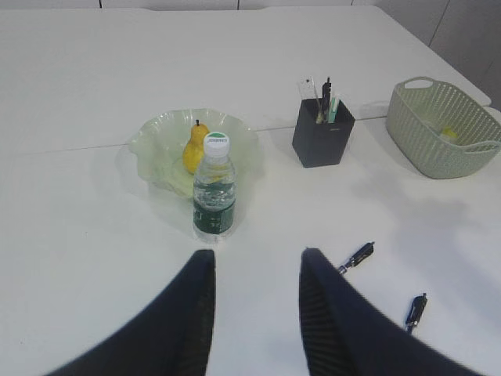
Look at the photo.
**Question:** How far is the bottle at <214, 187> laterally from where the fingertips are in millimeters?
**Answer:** left by 52

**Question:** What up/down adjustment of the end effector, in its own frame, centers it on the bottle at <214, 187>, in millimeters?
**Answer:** down by 121

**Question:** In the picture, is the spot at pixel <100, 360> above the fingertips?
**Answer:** no

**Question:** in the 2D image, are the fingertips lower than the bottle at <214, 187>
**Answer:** yes

